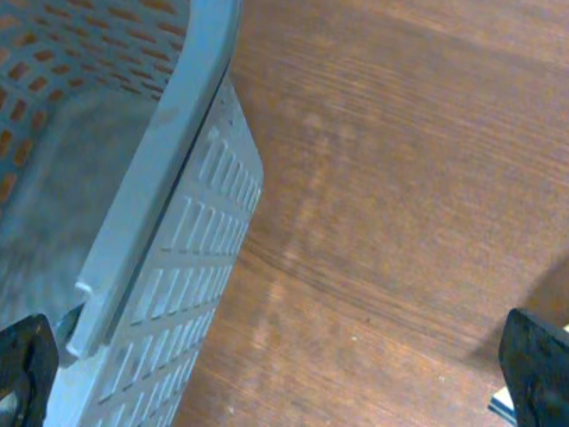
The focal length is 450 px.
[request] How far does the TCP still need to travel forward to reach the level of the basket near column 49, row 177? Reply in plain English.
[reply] The axial distance from the jaws to the basket near column 49, row 177 is 0.322 metres.
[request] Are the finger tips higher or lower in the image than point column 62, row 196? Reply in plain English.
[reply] The finger tips are lower in the image.
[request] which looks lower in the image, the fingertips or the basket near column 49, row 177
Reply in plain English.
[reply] In the image, the fingertips appear lower than the basket near column 49, row 177.
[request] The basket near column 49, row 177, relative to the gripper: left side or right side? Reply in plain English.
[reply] Compared with the jaws, the basket near column 49, row 177 is off to the left.
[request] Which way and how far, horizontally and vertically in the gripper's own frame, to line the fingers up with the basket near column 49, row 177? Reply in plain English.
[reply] The sideways and vertical offset from the gripper's axis to the basket near column 49, row 177 is 0.226 metres to the left and 0.122 metres down.
